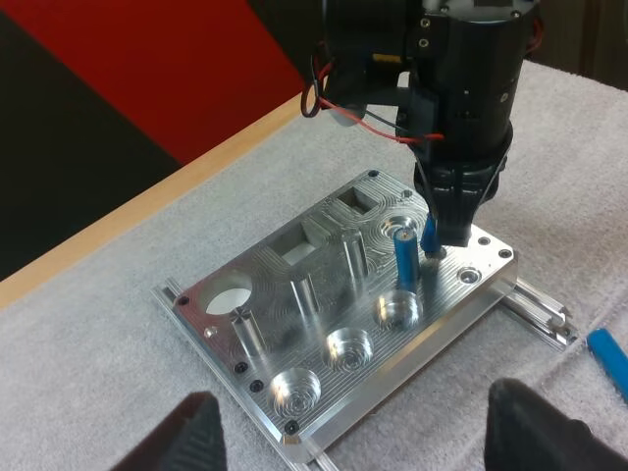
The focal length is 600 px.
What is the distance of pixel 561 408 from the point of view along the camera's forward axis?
17.46 inches

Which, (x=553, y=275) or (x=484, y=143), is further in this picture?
(x=553, y=275)

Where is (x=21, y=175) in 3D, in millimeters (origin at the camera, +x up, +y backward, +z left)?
(111, -924, 468)

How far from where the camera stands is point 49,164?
94.8 centimetres

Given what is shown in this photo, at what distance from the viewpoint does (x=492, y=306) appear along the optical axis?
0.522 meters

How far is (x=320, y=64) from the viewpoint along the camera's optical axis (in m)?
0.347

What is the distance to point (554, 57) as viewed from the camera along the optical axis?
1643mm

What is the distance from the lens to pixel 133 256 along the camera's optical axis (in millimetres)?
658

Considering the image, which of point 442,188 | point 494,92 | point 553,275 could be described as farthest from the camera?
point 553,275

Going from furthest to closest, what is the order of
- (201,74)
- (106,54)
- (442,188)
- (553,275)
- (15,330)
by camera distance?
(201,74), (106,54), (15,330), (553,275), (442,188)

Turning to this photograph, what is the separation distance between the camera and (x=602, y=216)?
22.34 inches

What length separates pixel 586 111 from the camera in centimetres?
67.9

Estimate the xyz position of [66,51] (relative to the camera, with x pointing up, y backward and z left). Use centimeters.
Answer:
(28.8, -88.5, 38.2)

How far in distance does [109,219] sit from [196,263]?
0.156 m

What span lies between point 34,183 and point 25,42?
21.8 cm

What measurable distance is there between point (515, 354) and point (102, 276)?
1.407 feet

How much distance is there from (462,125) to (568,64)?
145.9 cm

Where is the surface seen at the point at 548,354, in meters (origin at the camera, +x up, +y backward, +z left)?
(-0.086, -0.480, -0.177)

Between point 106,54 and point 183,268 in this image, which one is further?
point 106,54

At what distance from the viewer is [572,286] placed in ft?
1.708

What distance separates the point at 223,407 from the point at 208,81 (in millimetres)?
731

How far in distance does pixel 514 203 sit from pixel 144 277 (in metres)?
0.387
